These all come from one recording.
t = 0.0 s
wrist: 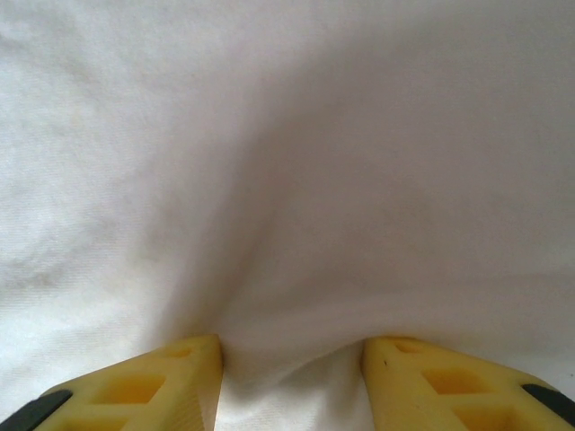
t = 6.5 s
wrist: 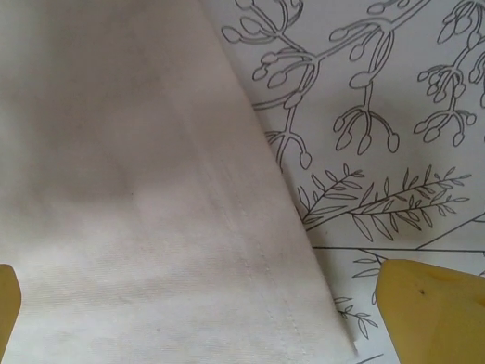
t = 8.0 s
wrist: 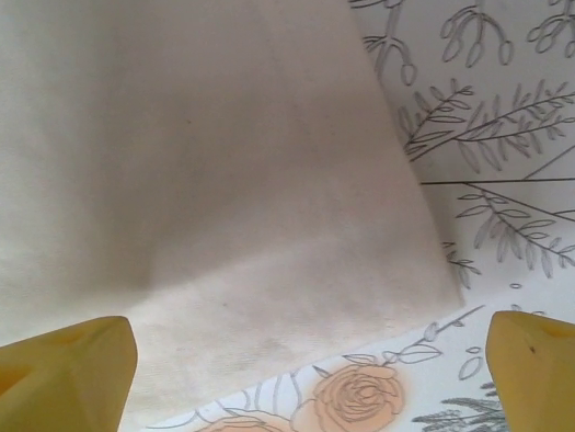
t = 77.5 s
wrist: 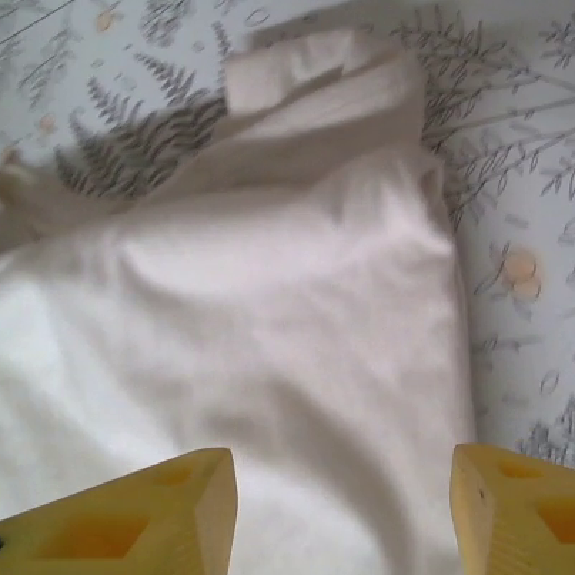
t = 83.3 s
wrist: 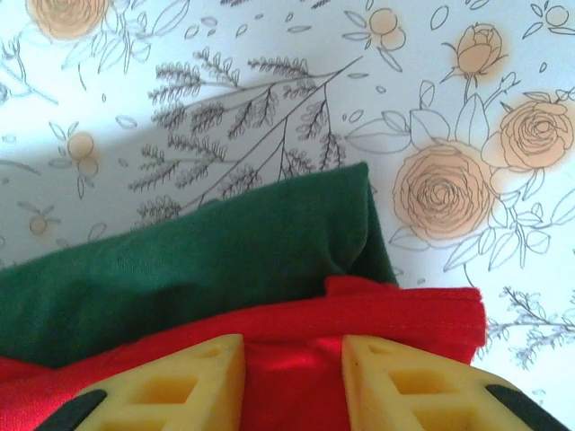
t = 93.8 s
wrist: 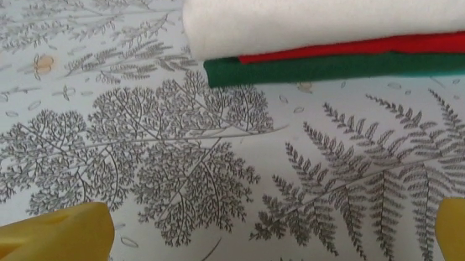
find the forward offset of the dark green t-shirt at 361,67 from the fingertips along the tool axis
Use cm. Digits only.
11.1
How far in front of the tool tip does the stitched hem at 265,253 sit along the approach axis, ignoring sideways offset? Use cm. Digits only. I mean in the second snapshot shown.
1.5
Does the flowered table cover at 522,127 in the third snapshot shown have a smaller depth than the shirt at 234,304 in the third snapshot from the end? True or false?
true
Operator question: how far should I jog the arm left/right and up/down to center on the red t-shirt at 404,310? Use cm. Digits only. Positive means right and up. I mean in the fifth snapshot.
(2.8, 1.3)
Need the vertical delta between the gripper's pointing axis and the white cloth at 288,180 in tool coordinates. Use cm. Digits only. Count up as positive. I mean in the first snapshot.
4.2
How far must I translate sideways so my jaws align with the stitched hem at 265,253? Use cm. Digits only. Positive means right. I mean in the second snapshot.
2.1
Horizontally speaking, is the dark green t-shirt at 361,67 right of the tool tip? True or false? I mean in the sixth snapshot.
true
